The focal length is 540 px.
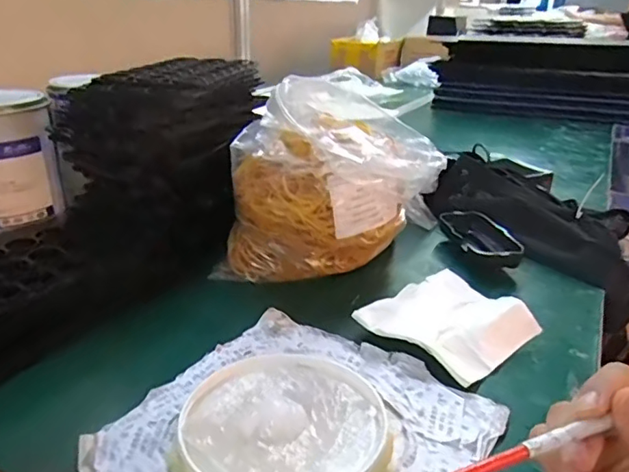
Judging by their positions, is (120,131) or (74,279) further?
(120,131)

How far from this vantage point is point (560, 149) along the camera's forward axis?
969 mm

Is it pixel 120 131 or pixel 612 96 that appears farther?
pixel 612 96

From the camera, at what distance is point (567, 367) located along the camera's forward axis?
394 mm

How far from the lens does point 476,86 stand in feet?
4.260

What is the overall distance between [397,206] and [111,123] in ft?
0.876

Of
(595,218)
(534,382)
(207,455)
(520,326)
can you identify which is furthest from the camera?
(595,218)

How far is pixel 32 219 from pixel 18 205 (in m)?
0.018

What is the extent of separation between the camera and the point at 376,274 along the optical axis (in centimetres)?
53.3

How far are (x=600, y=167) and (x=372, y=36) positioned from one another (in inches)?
46.72

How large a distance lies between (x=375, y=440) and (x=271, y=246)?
22.9cm

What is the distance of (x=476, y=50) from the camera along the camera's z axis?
1267 mm

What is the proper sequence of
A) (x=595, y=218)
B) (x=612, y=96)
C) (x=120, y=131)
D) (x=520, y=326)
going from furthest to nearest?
(x=612, y=96) > (x=595, y=218) > (x=120, y=131) > (x=520, y=326)

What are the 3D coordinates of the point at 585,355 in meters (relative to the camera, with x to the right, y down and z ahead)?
(0.205, 0.090, 0.408)

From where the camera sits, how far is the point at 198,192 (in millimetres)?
521

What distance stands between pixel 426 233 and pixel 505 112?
2.498ft

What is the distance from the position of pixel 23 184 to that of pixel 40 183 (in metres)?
0.017

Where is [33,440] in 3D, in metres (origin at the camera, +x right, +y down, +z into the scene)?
(-0.185, 0.134, 0.353)

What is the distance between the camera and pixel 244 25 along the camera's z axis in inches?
56.62

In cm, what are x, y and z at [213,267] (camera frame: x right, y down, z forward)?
(-9.6, 3.0, 50.9)

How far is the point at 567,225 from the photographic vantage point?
56.5 cm

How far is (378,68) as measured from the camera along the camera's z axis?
6.001ft

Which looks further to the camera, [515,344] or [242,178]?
[242,178]
